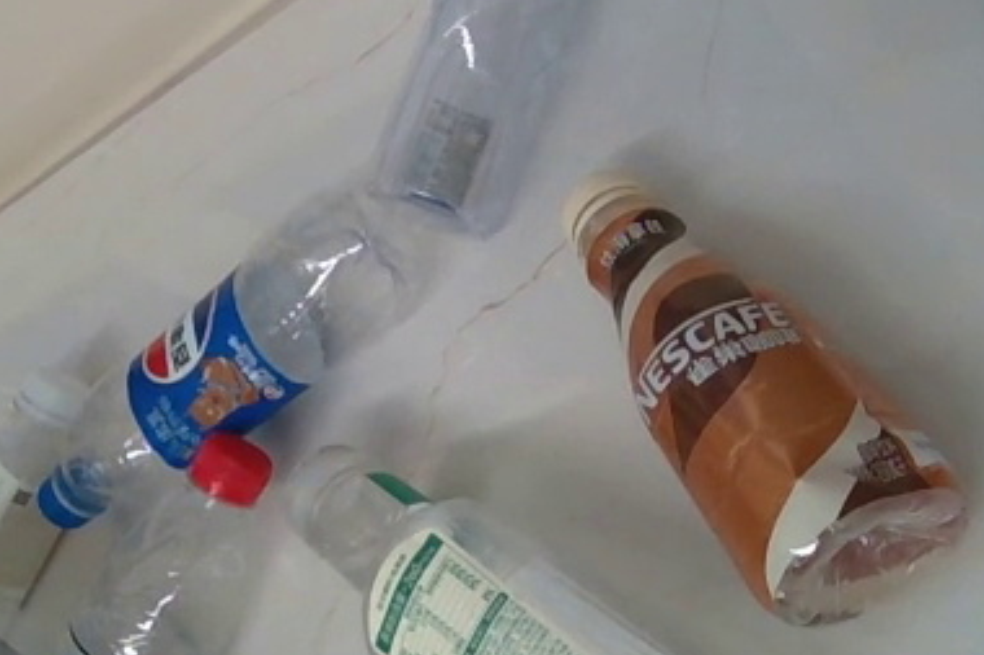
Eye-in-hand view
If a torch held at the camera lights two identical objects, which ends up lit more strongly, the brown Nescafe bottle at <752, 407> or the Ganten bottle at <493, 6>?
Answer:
the brown Nescafe bottle
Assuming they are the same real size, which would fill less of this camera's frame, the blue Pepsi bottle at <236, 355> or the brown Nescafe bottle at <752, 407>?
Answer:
the blue Pepsi bottle
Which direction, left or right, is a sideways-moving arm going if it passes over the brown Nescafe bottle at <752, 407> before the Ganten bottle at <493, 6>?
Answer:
left
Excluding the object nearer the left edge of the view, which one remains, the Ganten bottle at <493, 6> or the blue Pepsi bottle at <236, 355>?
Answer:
the Ganten bottle
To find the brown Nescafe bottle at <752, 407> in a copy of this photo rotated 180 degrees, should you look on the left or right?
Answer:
left
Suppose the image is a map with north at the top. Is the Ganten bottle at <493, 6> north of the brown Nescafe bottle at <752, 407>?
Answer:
yes
